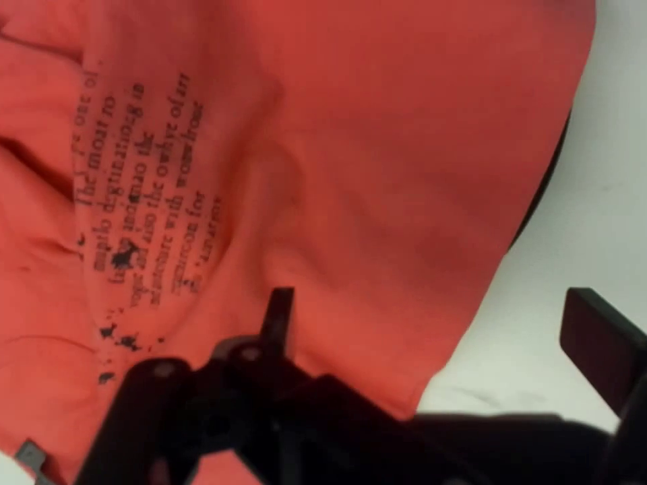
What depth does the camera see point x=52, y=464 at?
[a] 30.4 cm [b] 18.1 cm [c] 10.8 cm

a

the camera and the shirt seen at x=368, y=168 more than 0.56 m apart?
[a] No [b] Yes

a

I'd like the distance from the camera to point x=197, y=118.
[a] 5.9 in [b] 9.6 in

b

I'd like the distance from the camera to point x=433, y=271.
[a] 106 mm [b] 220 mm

b

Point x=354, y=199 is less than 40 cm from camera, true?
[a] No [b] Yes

b

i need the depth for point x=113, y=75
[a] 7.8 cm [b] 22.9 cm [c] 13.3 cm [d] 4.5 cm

b

